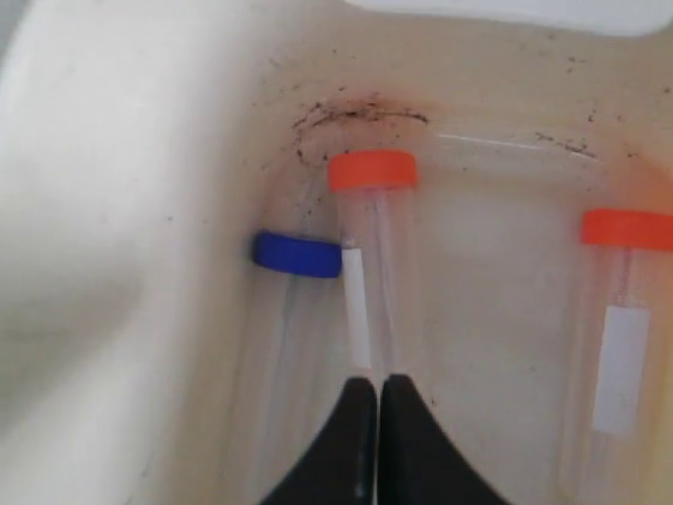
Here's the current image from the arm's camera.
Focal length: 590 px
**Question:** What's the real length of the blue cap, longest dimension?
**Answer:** approximately 3.7 centimetres

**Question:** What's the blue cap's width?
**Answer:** approximately 1.5 centimetres

